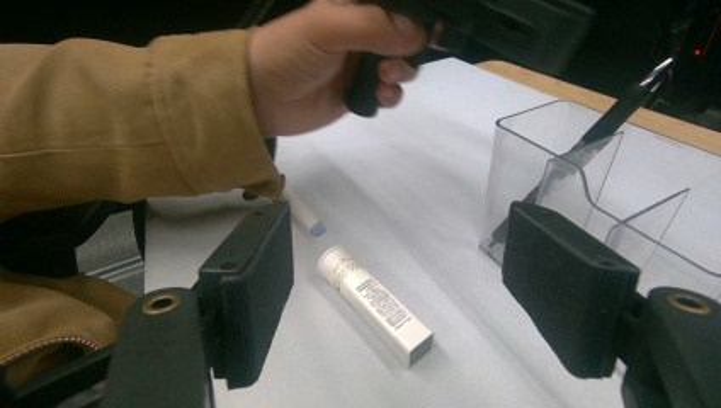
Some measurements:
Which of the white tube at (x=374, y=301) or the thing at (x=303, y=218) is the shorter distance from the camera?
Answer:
the white tube
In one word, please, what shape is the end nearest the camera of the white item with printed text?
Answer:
Square
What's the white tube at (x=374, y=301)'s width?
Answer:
0.022 metres
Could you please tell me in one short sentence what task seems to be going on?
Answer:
A gripper seems to be positioned to pick up a small white item from the table.
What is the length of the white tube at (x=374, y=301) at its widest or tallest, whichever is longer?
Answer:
0.089 metres
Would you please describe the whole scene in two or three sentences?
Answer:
Two black gripper jaws reach over a white tabletop, where a small white item with printed text lies between them. A clear divided container holding a dark, pen-like object stands on the right. On the left, a person in a tan sleeve reaches across, holding a black object by its handle.
